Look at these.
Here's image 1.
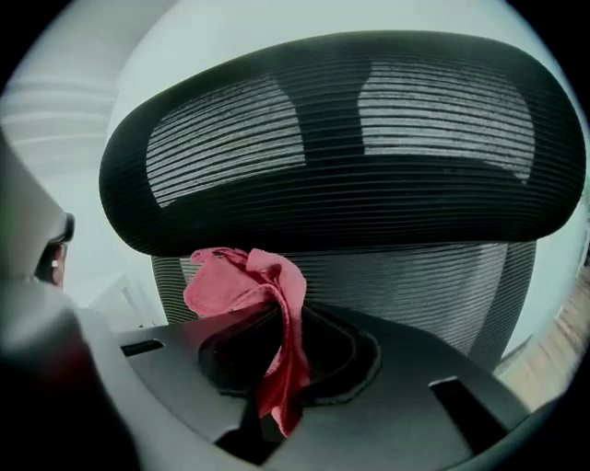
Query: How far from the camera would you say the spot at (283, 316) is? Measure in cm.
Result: 9.6 cm
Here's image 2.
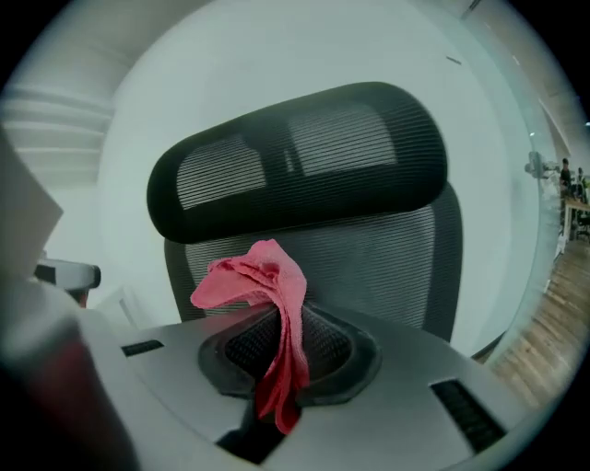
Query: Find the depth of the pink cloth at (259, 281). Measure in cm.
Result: 9.8 cm
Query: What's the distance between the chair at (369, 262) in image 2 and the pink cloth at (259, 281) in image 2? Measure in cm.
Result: 14.0 cm
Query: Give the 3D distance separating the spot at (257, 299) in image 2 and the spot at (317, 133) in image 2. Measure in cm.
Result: 17.2 cm
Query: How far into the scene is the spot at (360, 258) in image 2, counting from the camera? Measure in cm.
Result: 16.8 cm
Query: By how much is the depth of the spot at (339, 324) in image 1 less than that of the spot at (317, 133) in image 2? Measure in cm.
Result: 6.4 cm
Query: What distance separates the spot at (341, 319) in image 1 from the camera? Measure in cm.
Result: 7.2 cm
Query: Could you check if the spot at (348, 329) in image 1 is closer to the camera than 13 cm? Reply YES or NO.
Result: YES
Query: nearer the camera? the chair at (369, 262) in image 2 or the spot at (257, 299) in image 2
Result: The spot at (257, 299) in image 2
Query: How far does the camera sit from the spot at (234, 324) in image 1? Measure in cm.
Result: 6.3 cm
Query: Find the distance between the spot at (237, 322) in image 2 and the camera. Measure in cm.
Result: 6.8 cm
